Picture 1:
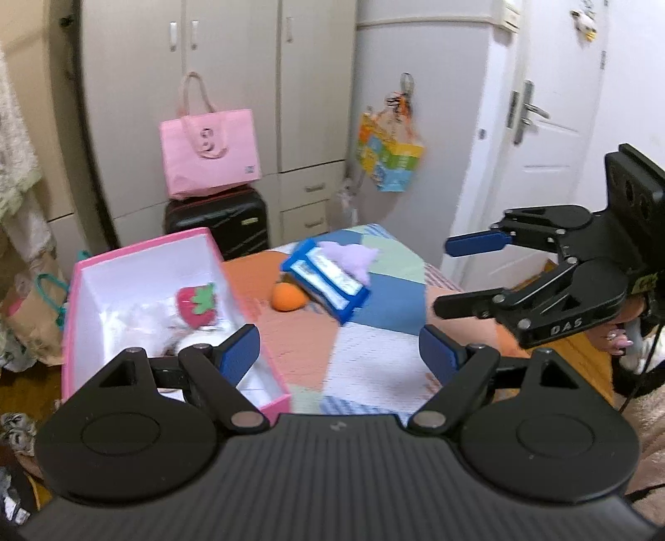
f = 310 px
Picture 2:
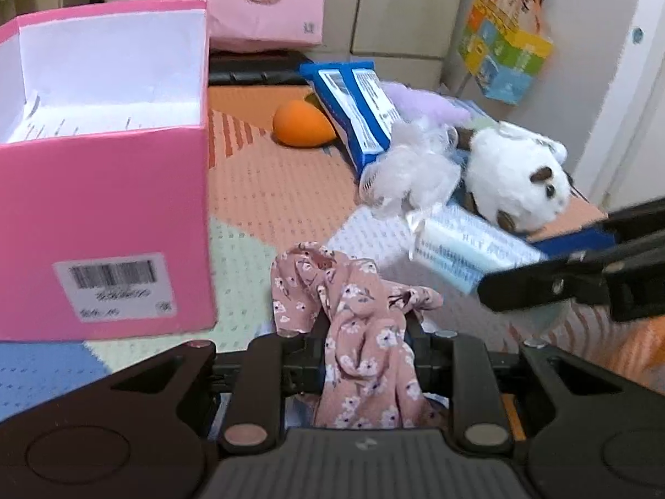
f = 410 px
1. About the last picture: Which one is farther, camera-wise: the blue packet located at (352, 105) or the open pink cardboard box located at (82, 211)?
The blue packet.
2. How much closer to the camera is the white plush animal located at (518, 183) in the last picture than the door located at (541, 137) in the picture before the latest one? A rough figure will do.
63 centimeters.
